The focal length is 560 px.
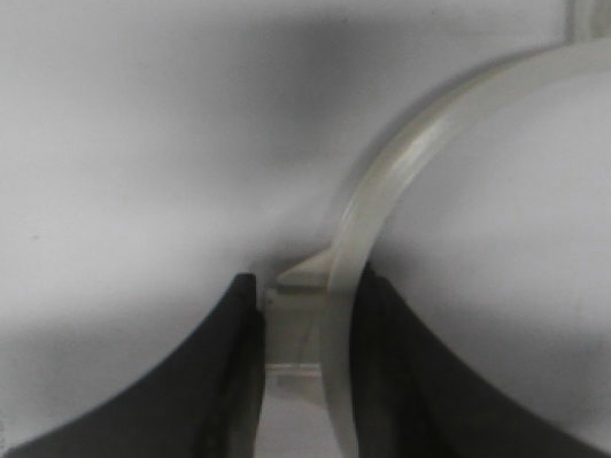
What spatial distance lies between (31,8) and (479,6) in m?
0.093

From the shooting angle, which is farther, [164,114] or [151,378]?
[164,114]

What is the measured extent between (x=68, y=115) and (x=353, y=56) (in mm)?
61

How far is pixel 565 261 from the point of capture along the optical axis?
5.15 inches

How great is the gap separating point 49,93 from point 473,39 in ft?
0.295

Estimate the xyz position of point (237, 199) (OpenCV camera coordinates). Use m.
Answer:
(-0.015, -0.007, 0.123)

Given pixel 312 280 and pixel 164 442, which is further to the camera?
pixel 312 280

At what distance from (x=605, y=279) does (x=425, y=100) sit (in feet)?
0.197

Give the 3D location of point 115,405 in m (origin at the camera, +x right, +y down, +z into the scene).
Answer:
(-0.024, 0.022, 0.075)

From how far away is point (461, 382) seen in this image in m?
0.082

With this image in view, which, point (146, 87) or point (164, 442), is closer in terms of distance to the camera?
point (164, 442)

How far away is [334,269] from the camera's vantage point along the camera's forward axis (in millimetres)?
123

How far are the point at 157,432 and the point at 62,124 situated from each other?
3.01 inches

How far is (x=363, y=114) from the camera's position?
12.1cm

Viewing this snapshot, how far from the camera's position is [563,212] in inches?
5.05

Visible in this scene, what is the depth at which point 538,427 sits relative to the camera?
0.071 meters

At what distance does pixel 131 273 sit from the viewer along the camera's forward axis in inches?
4.95

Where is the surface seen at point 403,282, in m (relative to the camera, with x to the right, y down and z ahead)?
(0.022, 0.012, 0.129)

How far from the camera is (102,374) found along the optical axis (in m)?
0.130

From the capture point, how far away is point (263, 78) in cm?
11.8

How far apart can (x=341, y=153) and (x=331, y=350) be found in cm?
4.3
